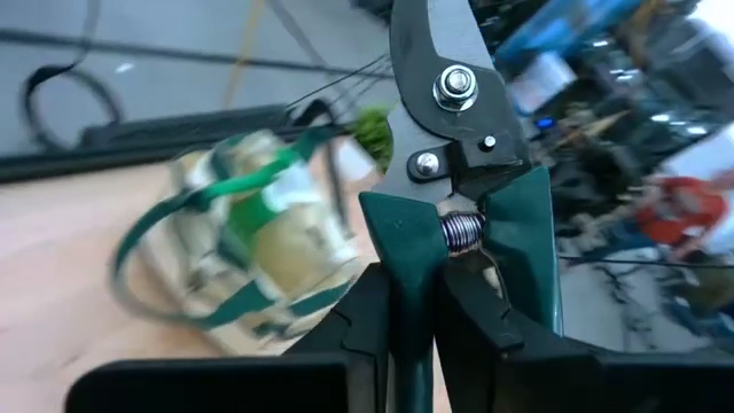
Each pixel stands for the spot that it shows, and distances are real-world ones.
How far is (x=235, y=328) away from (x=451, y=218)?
26.0cm

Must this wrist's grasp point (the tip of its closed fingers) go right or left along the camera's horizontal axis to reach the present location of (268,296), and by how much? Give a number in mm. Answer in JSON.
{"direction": "left", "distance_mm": 84}

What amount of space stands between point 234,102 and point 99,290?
6.043ft

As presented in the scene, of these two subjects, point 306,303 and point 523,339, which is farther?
point 306,303

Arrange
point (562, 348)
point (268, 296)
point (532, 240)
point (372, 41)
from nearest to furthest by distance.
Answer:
point (562, 348) < point (532, 240) < point (268, 296) < point (372, 41)

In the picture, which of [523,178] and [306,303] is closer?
[523,178]

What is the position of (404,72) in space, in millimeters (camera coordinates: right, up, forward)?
(9, 37, 100)

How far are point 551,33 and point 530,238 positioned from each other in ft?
3.684

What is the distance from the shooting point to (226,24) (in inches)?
92.71

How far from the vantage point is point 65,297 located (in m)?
0.308

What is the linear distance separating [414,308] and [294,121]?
625 millimetres

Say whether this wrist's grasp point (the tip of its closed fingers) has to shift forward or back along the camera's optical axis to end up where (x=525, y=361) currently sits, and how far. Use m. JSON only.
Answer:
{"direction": "back", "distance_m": 0.056}

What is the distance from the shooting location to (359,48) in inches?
146.94

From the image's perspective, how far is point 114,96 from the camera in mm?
1497

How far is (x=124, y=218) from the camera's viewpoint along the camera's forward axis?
37.6cm

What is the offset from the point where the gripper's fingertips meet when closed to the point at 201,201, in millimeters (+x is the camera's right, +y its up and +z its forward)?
(-147, 27, 191)

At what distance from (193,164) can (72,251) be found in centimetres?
13.3

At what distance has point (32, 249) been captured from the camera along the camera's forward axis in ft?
1.022

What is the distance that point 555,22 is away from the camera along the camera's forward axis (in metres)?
0.959

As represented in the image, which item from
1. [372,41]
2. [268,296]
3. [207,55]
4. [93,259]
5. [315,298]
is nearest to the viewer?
[268,296]

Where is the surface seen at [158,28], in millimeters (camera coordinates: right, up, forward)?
(-1094, 946, 1905)

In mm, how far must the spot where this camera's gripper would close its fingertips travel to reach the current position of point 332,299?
216

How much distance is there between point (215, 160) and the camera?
0.328m

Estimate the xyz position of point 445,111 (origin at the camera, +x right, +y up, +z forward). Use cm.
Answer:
(2.0, 2.6, 9.8)

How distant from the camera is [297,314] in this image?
295 millimetres

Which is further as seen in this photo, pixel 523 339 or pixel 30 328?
pixel 30 328

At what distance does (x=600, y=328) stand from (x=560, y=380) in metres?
4.098
